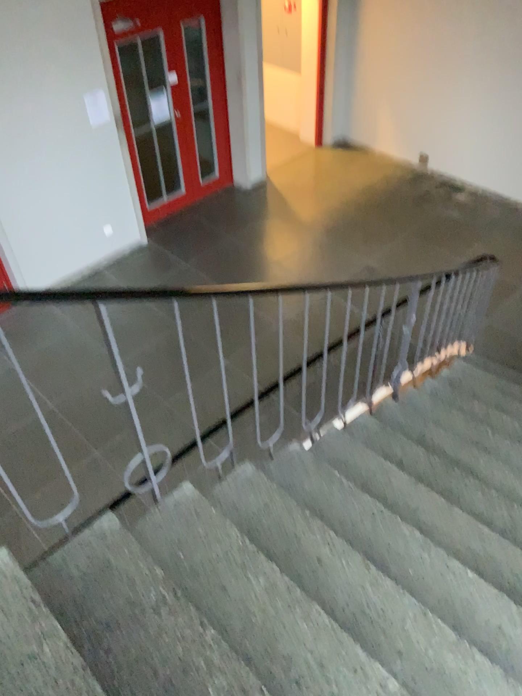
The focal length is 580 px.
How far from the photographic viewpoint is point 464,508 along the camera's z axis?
261cm

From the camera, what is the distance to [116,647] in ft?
4.97

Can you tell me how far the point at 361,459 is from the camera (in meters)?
2.74

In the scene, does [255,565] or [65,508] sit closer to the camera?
[255,565]

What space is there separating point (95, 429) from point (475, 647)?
3.35 meters

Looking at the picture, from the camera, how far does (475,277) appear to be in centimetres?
420

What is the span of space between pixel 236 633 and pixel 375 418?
1.70 meters

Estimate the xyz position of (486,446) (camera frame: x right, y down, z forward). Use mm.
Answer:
(1285, 596, 3277)

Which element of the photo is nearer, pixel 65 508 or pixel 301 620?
pixel 301 620

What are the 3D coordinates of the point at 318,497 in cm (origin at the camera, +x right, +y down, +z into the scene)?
(24, 64, 237)

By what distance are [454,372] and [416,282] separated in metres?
1.32

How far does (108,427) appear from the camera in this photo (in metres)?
4.63

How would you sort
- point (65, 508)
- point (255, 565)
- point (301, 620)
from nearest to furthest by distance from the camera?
point (301, 620) < point (255, 565) < point (65, 508)

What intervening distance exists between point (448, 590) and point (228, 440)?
0.97 metres

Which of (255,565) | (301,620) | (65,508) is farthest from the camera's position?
(65,508)

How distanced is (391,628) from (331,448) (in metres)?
1.03

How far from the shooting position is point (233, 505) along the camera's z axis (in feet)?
7.15

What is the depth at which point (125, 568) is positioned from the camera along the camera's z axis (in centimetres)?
167

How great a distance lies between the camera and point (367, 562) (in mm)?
2104

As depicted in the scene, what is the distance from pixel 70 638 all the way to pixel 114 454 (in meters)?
2.95

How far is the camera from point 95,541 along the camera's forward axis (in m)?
1.74

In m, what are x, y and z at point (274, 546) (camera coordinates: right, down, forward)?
(0.05, 0.72, 2.03)
